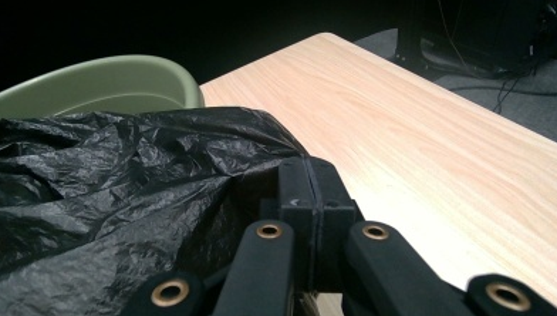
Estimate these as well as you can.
### Is the spot at pixel (x=448, y=80) more distant from the camera than 70 cm? Answer yes or no.
yes

### Is the spot at pixel (x=304, y=231) more distant from the camera than 10 cm? Answer yes or no.
no

### Is the spot at pixel (x=471, y=265) more distant from the camera than 20 cm? Answer yes or no.
yes

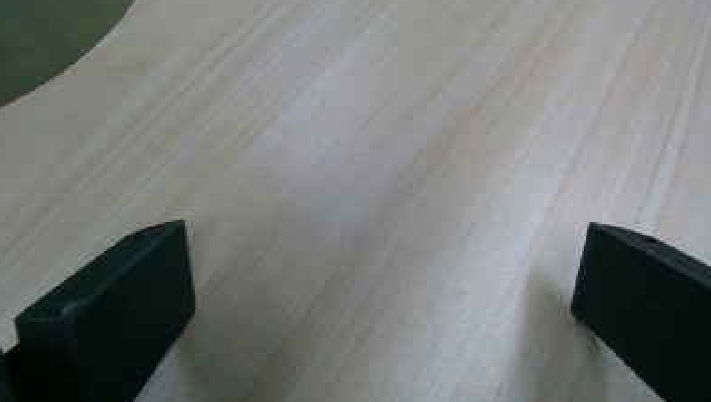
### Is the spot at pixel (x=286, y=326) more distant from the camera than 20 cm? Answer yes or no.
no

### Is the spot at pixel (x=470, y=391) more distant from the camera than 7 cm? Answer yes or no.
yes

### Is the spot at pixel (x=626, y=148) more distant from the camera than 5 cm? Answer yes or no.
yes

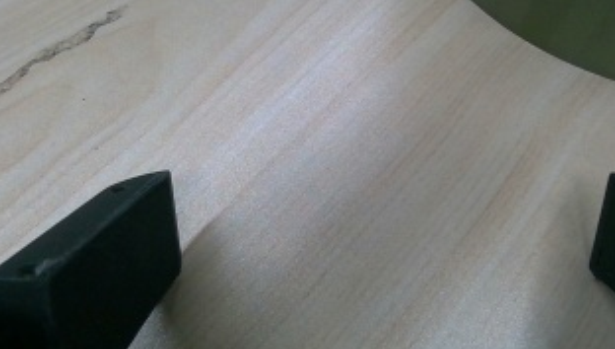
### Is the spot at pixel (x=276, y=62) more distant from the camera than 20 cm? Answer yes or no.
no

### Is the spot at pixel (x=211, y=77) more distant from the camera than 20 cm? Answer yes or no.
no

### Is the spot at pixel (x=527, y=99) more distant from the camera than 4.9 cm? Answer yes or no.
yes

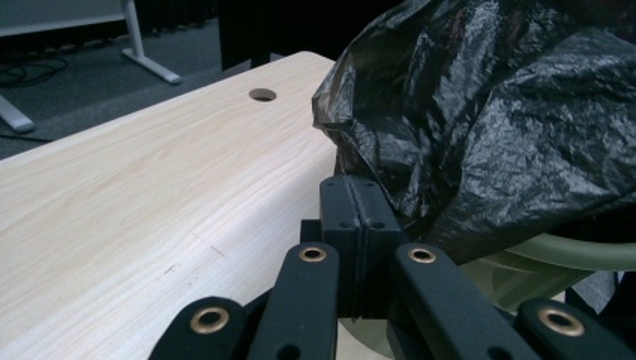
### Is the spot at pixel (x=332, y=150) more distant from the camera than 90 cm? Answer yes or no.
no

### Is the spot at pixel (x=114, y=51) more distant from the camera than 100 cm? Answer yes or no.
yes

### Is the spot at pixel (x=308, y=276) more distant from the camera than 2.7 cm? Answer yes or no.
yes

